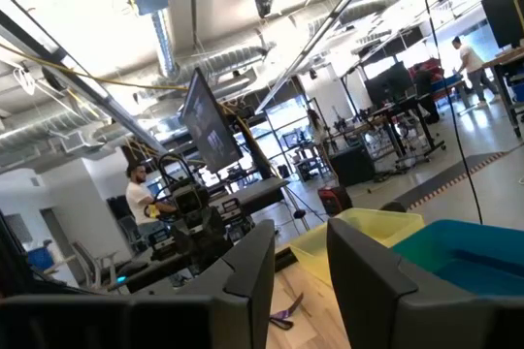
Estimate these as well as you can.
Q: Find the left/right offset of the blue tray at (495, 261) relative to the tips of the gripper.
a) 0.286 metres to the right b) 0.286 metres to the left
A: a
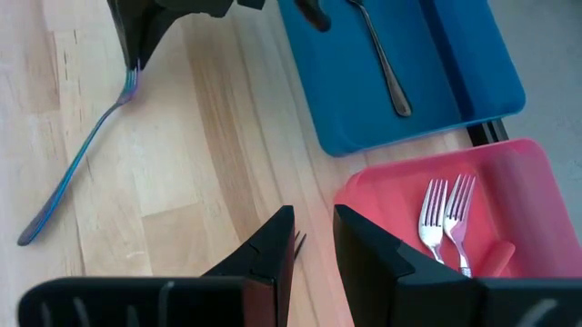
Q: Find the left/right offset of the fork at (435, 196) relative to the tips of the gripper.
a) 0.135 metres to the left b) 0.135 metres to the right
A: b
